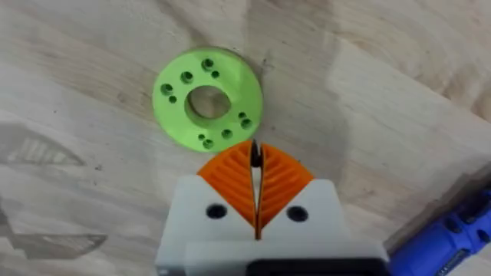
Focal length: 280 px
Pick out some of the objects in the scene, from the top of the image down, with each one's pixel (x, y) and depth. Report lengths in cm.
green plastic disc: [224, 70], 21.0 cm
blue power tool: [458, 234], 28.7 cm

